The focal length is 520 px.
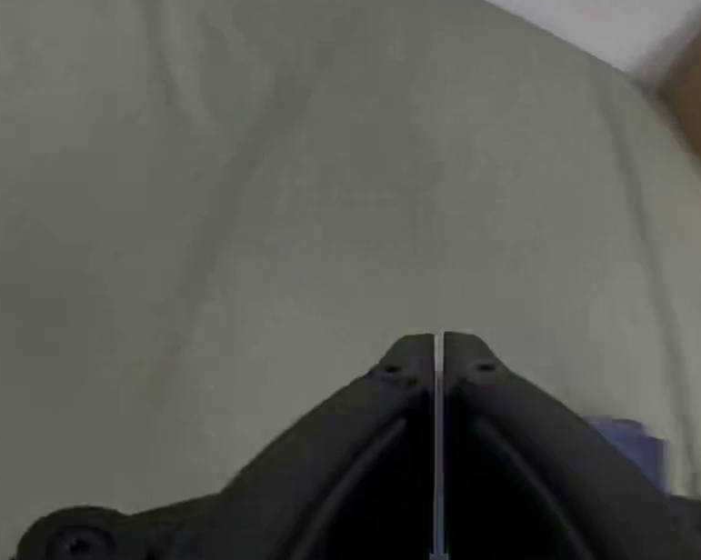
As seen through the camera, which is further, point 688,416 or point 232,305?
point 688,416

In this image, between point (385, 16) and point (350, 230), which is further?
point (385, 16)

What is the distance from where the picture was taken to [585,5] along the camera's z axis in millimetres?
978

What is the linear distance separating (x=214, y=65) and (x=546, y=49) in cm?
75.7

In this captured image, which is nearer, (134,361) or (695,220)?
(134,361)

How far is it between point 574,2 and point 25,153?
112.9 cm

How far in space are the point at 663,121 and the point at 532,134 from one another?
585 millimetres

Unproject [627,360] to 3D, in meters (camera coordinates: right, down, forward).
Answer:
(0.270, 0.095, 0.474)

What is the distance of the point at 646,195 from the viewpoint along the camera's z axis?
2.340 ft

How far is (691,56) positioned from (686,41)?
1.71 inches

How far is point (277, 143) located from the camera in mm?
458

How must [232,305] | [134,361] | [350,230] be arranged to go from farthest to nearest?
[350,230] → [232,305] → [134,361]

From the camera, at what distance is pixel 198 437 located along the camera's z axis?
0.297 metres

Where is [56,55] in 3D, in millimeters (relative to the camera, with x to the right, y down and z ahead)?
(-280, -183, 403)

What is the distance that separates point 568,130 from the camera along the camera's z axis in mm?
729

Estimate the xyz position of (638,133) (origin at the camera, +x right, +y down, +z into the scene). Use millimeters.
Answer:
(561, -264, 869)

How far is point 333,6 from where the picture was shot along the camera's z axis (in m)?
0.661

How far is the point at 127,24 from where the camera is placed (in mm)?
467

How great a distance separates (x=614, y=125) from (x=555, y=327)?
1.873 ft

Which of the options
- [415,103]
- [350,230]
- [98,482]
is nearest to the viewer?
[98,482]

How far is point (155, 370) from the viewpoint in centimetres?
30.8

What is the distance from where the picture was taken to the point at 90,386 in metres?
0.285

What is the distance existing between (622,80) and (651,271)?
27.82 inches
